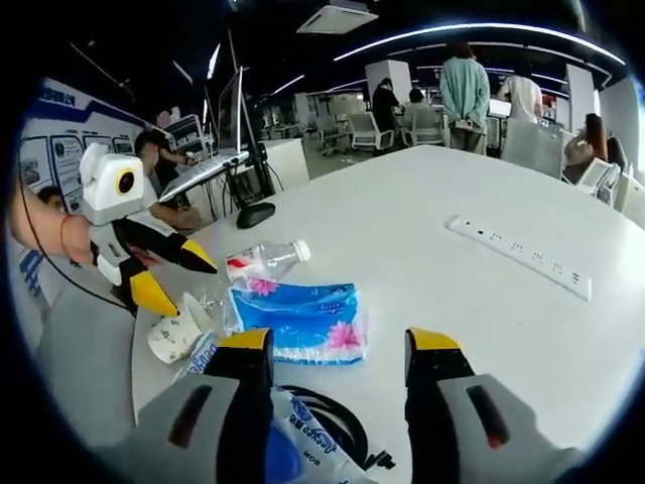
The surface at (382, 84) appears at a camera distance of 265.8 centimetres.
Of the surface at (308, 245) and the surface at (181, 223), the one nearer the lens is the surface at (308, 245).
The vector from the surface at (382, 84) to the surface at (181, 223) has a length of 327.3 centimetres.
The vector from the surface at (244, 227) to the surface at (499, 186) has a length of 65.4 centimetres.
